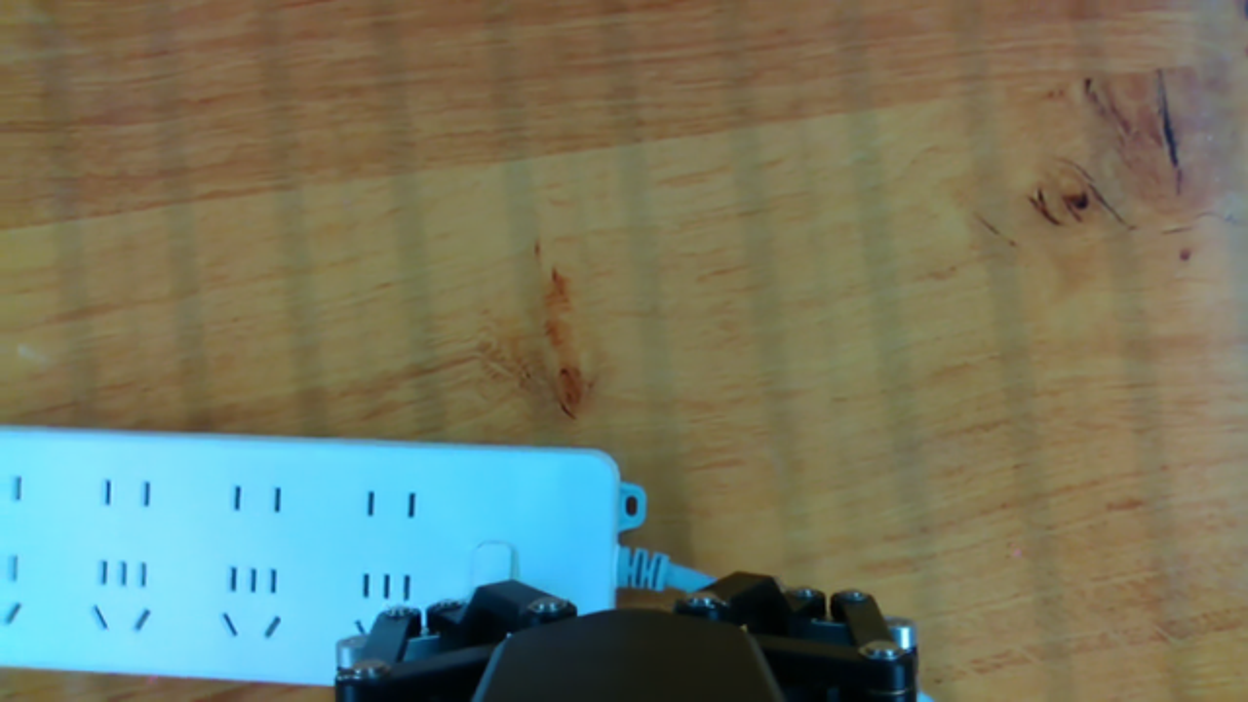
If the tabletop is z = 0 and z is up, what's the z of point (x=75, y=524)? It's 2.9cm up.
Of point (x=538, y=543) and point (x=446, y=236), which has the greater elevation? It's point (x=538, y=543).
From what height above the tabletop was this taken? The camera is at 30.3cm.
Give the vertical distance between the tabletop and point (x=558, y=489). Its height is 2.6cm.
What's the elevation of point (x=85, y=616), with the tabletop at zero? Its height is 2.9cm.
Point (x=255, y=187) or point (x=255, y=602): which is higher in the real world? It's point (x=255, y=602).
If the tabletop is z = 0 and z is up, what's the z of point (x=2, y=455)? Its height is 2.9cm.
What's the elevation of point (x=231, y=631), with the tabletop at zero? It's 2.9cm up.
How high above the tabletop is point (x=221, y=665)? Its height is 2.8cm.
